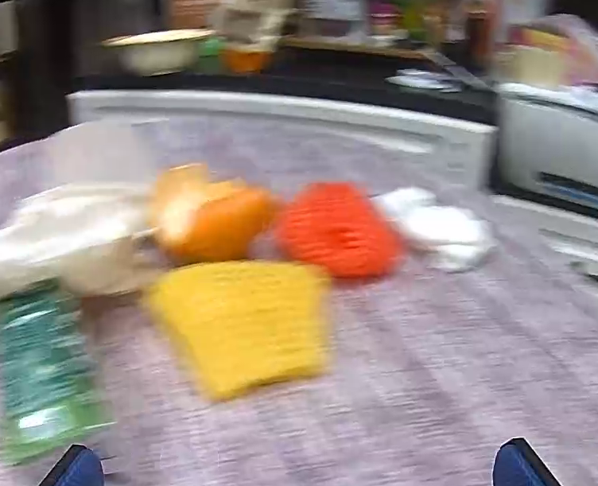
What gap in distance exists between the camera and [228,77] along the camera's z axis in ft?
2.616

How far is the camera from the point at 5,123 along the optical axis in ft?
4.517

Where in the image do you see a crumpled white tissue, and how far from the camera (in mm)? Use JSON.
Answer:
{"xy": [437, 226], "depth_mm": 358}

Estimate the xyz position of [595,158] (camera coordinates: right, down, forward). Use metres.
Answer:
(0.432, -0.137, 0.618)

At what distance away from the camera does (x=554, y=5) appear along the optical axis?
2.832 ft

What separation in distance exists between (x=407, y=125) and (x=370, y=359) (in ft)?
1.759

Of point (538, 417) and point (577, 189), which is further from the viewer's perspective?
point (577, 189)

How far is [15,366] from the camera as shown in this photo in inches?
6.95

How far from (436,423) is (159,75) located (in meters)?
0.797

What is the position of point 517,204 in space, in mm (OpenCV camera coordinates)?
(348, -70, 728)

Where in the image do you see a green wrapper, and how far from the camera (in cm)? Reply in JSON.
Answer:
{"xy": [42, 379], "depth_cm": 17.0}

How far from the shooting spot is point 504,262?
1.178ft

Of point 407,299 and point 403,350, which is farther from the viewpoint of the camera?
point 407,299

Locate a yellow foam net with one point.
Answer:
(241, 328)

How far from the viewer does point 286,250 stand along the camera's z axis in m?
0.322

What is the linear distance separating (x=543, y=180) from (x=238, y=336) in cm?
62.0

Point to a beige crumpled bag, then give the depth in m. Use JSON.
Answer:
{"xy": [57, 244], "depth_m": 0.225}

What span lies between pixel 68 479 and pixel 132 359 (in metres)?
0.175

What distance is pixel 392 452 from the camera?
0.680 feet

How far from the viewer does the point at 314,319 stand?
0.889 ft

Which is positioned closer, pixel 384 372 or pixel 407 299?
pixel 384 372

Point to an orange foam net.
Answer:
(336,232)
